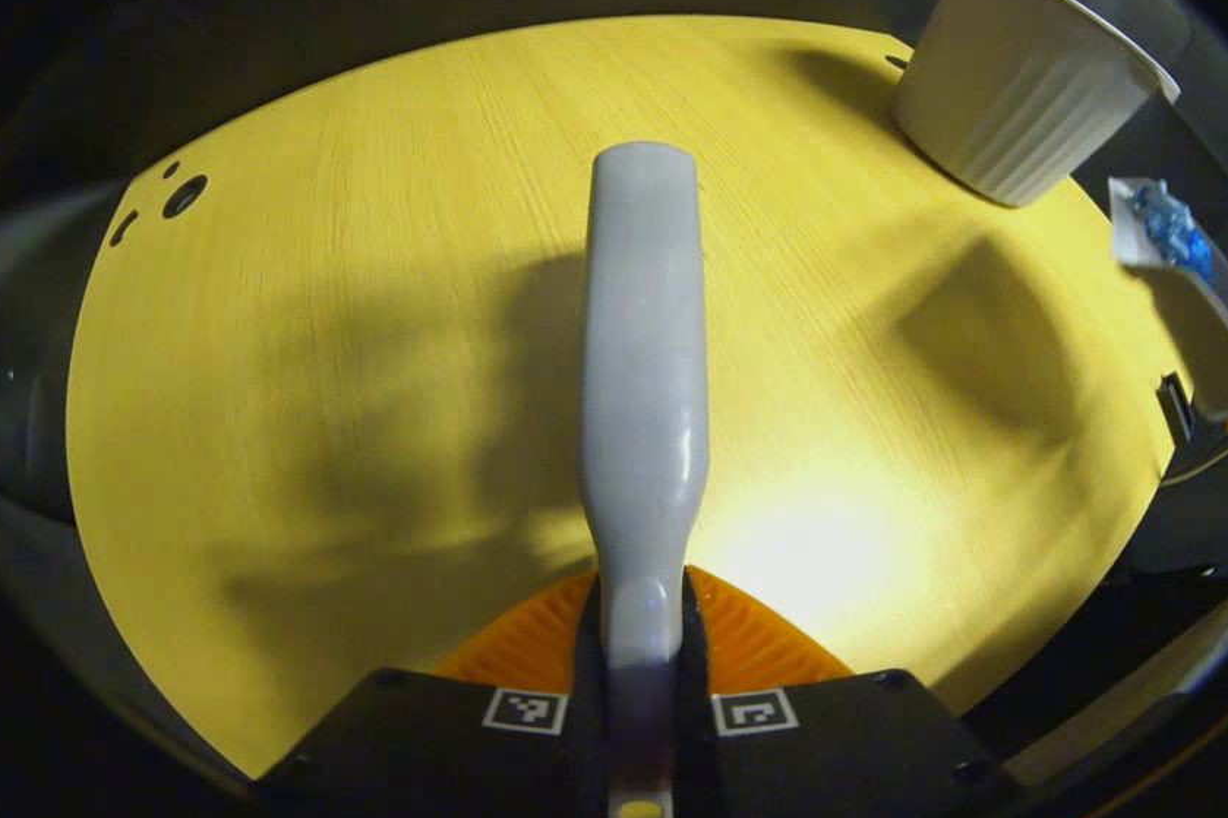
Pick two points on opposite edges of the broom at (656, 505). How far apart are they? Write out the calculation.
Physical size ≈ 2.6 cm
Edge pixels: (585, 504), (699, 507)
Apparent size = √((699 - 585)² + (507 - 504)²) = 114 px
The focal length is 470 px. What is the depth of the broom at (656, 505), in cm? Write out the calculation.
Depth = focal length × physical size / apparent size = 470 × 2.6 / 114 = 10.7 cm
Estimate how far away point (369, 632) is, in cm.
14.0
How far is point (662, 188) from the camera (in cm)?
12.0
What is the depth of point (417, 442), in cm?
17.6
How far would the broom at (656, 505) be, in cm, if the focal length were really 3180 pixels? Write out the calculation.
Depth = focal length × physical size / apparent size = 3180 × 2.6 / 114 = 72.5 cm
